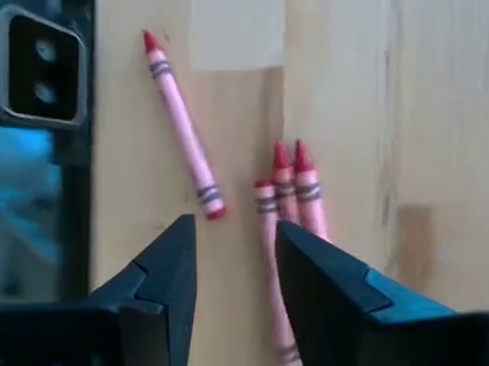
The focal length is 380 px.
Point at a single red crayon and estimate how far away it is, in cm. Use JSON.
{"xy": [183, 124], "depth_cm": 17.2}
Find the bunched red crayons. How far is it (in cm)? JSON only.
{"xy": [285, 195], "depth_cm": 15.8}
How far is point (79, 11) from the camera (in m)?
0.193
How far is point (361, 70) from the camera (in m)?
0.151
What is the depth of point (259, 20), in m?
0.164
